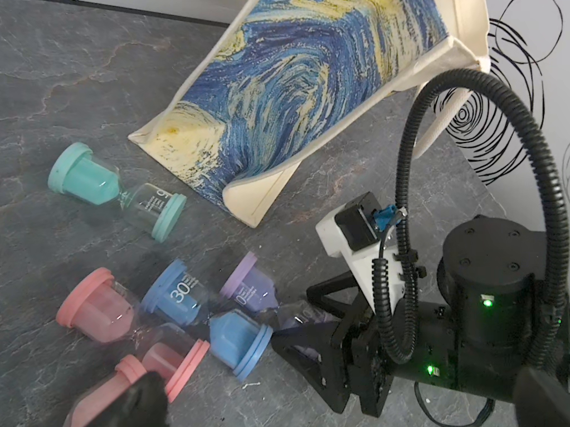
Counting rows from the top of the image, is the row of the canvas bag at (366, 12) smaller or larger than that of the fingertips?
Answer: Smaller.
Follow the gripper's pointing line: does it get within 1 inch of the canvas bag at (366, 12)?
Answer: No.
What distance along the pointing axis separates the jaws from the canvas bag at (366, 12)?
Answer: 24.6 centimeters.
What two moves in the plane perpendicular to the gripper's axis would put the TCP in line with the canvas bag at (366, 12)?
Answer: Right 2.1 centimeters, up 6.0 centimeters.
